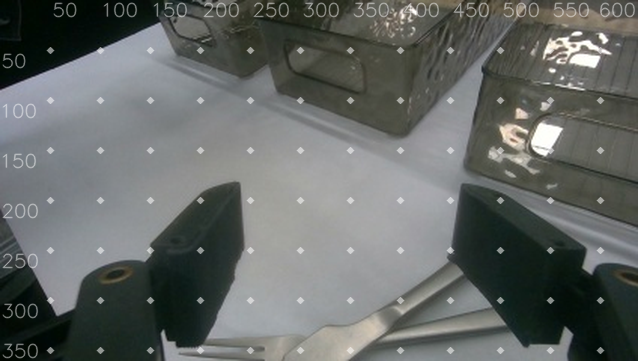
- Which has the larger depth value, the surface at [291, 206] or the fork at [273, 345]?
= surface at [291, 206]
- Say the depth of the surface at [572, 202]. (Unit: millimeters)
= 195
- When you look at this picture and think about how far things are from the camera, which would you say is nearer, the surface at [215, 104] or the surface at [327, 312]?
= surface at [327, 312]
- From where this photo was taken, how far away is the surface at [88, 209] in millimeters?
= 255
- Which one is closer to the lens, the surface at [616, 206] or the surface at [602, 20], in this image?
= surface at [616, 206]
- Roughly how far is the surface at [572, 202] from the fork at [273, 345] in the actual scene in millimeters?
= 192
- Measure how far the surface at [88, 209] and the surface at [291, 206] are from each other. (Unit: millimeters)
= 164
